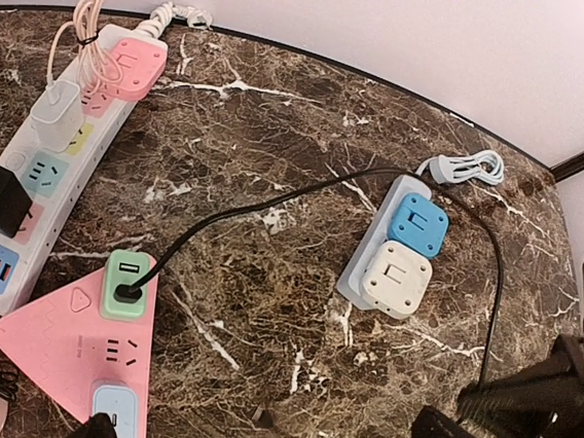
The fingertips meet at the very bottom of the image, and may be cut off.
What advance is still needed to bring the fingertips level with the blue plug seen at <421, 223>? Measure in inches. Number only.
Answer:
9.9
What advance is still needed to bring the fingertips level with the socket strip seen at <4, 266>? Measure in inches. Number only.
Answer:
5.1
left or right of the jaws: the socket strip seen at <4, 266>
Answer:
left
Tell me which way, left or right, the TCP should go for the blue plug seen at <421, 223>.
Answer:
right
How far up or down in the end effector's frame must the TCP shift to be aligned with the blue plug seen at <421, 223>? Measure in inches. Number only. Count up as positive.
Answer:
-1.0
